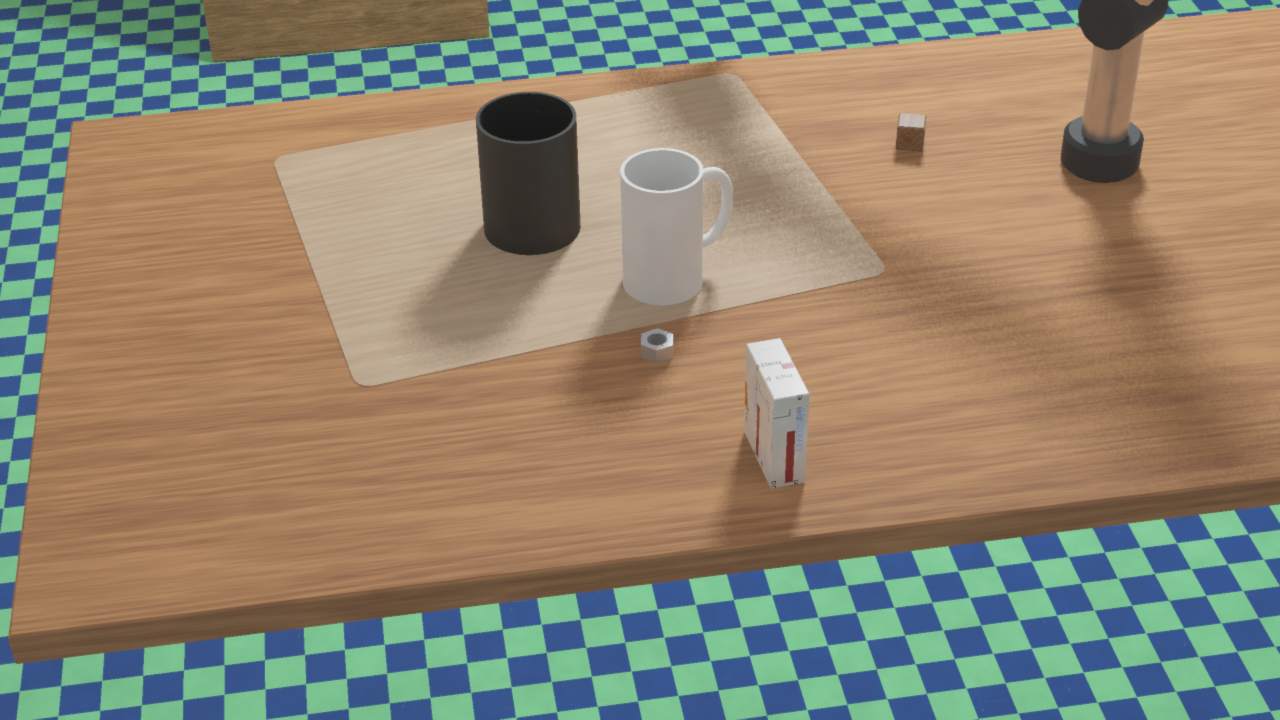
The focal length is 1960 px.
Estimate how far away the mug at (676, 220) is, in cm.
164.0
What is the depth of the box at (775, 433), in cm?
145.7
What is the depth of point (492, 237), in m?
1.72
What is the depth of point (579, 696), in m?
2.55
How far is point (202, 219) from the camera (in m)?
1.76
